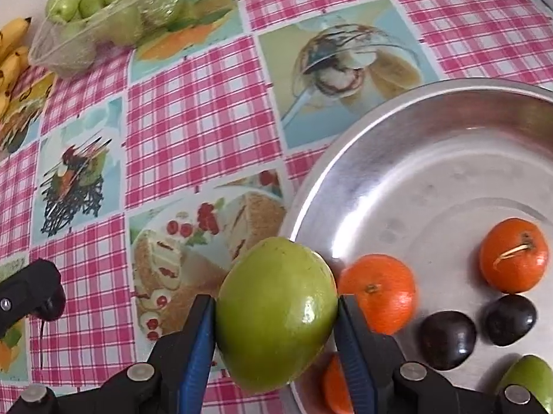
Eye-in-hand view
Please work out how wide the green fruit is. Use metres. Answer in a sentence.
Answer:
In reality, the green fruit is 0.039 m wide.
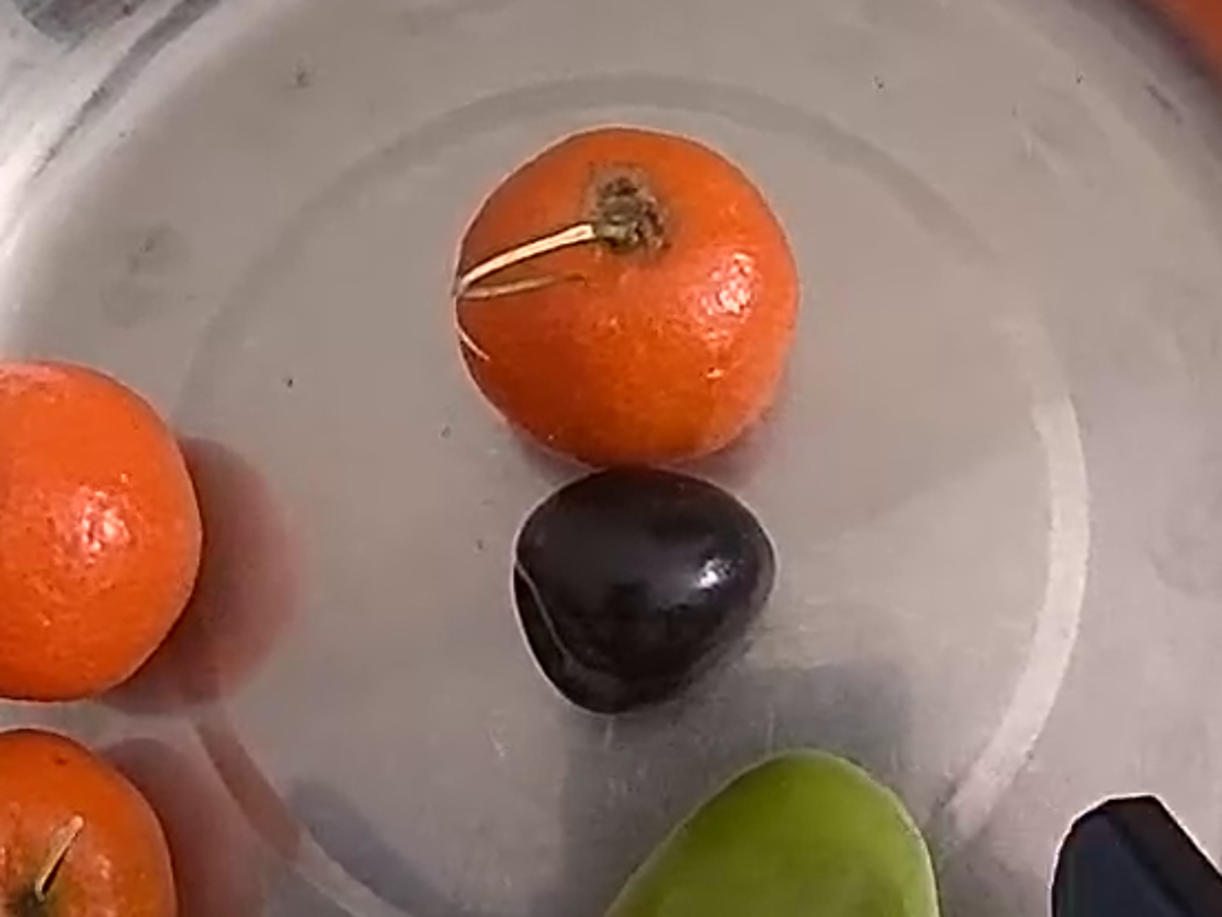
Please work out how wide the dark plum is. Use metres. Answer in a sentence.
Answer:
In reality, the dark plum is 0.027 m wide.
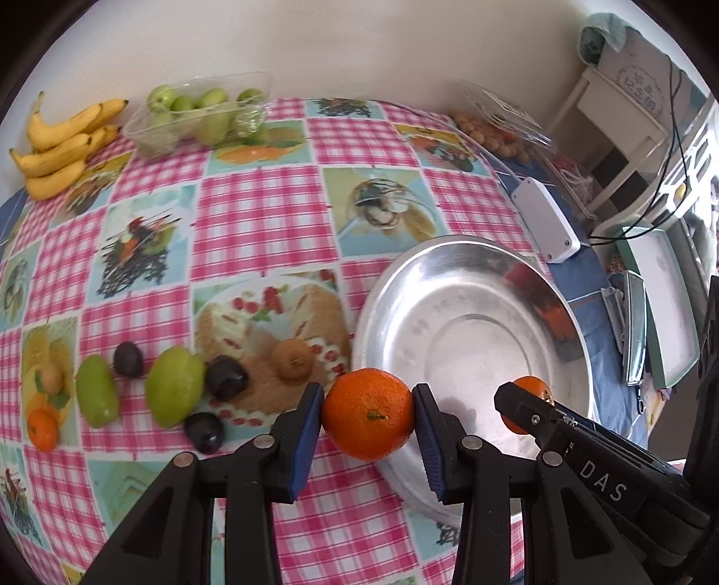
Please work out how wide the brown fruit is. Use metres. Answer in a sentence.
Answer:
In reality, the brown fruit is 0.027 m wide.
